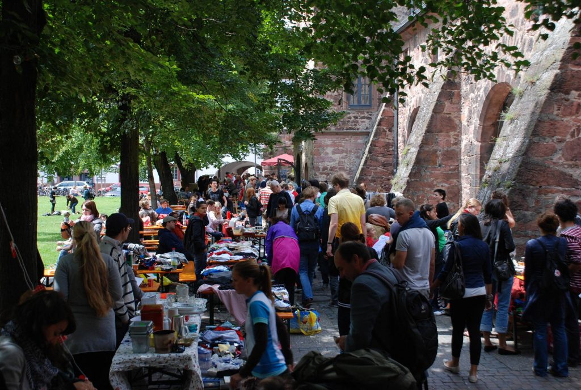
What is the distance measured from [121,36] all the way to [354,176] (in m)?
19.8

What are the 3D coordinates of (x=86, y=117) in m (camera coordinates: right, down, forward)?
(-4.16, -1.58, 12.25)

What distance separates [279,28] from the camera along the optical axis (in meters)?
10.8

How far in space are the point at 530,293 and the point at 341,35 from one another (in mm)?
3654

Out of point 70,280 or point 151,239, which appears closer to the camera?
point 70,280

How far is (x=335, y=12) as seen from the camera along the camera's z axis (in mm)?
7621

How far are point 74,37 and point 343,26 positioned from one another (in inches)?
133

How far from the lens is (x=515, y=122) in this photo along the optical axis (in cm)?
1026

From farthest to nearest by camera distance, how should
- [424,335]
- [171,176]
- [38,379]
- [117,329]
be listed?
[171,176]
[117,329]
[424,335]
[38,379]

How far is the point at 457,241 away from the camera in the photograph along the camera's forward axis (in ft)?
21.1

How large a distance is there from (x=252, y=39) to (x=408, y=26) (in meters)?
11.3

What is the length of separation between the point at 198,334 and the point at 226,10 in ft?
18.0

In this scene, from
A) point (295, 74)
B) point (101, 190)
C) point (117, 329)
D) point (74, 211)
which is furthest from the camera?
point (101, 190)

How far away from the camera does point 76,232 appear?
498 cm

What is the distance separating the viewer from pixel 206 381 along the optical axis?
5.57 m

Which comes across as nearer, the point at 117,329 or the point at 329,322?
the point at 117,329

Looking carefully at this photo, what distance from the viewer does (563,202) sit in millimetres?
6656

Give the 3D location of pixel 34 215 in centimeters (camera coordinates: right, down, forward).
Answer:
(-226, 18, 529)

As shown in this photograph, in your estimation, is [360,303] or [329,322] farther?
[329,322]

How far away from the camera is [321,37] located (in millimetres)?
7754

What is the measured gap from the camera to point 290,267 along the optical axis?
28.3ft

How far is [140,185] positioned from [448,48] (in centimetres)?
6466

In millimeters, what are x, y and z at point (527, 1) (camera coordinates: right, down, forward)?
(2783, -2270, 7059)
